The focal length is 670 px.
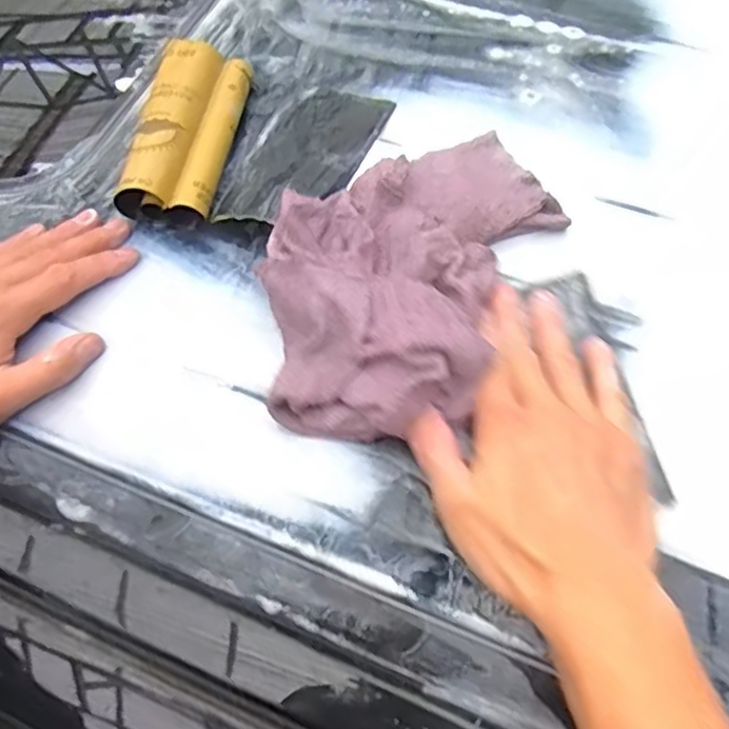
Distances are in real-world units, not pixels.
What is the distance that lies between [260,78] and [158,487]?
11.68 inches

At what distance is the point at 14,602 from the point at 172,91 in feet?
1.026

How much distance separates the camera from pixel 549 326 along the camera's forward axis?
1.201 ft

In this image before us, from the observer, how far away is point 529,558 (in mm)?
281

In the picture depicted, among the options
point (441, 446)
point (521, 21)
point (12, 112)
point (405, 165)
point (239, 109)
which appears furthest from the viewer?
point (12, 112)

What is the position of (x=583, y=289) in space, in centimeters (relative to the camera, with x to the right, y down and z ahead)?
(12.4, -4.3, 38.0)

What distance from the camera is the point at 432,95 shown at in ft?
1.530

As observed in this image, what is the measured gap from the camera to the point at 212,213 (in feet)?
1.339

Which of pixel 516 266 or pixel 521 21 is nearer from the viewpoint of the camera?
pixel 516 266

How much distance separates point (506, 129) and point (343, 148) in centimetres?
11.0

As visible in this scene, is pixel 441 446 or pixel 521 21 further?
pixel 521 21

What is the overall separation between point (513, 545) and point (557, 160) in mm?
263

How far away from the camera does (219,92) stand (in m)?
0.444

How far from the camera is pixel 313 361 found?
0.335m

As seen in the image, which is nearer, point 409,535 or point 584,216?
point 409,535

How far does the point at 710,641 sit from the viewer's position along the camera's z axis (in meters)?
0.300

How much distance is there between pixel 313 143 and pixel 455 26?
161mm

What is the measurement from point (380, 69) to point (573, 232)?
0.624 ft

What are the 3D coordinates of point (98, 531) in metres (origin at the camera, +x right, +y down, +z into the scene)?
(-0.139, 0.087, 0.348)

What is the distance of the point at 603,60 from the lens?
47.6 centimetres

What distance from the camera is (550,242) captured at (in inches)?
15.76

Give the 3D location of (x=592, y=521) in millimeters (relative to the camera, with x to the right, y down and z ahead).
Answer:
(98, 68, 286)

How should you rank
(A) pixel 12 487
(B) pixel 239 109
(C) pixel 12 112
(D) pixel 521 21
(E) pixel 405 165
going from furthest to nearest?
(C) pixel 12 112 > (D) pixel 521 21 > (B) pixel 239 109 > (E) pixel 405 165 > (A) pixel 12 487
